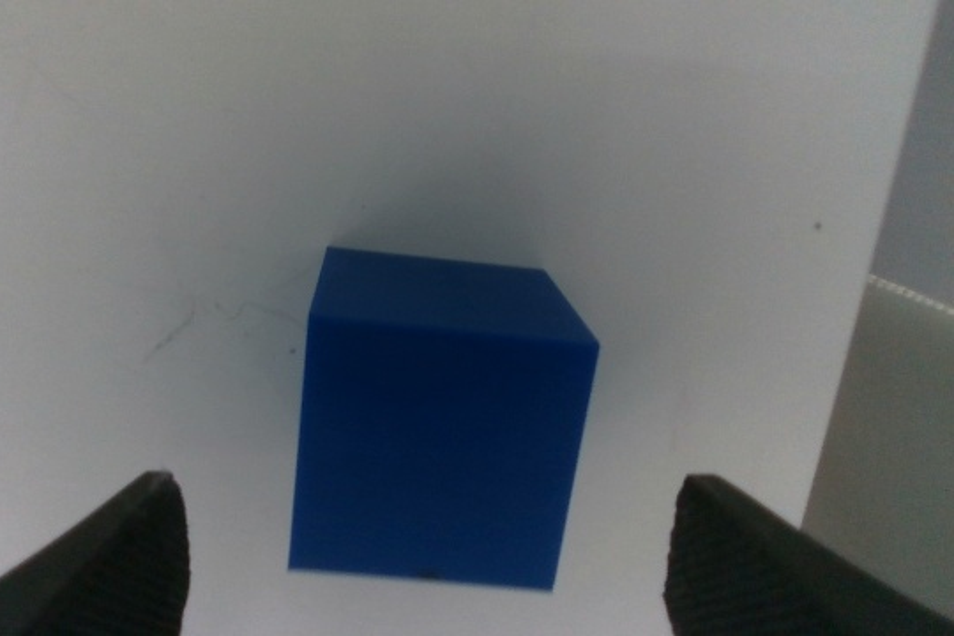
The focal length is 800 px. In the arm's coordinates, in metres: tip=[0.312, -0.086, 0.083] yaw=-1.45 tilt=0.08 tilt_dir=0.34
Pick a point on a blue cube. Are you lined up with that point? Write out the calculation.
Blue cube: at (440, 416)
Going straight down, the gripper lands at: (429, 462)
Gap right in the picture ≈ 0.002 m
Gap up in the picture ≈ 0.009 m
Picture right, in the arm's axes = (cos(yaw), sin(yaw)) = (cos(-1.45), sin(-1.45)) = (0.121, -0.993)
Picture up, in the arm's axes = (-sin(yaw), cos(yaw)) = (0.993, 0.121)
Move = gap right × picture right + gap up × picture up = 0.002 × (0.121, -0.993) + 0.009 × (0.993, 0.121) = (0.009, -0.001) m
Target = tip + move = (0.312, -0.086) + (0.009, -0.001) = (0.321, -0.087) m
Length of the move = √(0.009² + (-0.001)²) = 0.009 m
Lined up (within 0.02 m)? 0.009 < 0.02, so yes
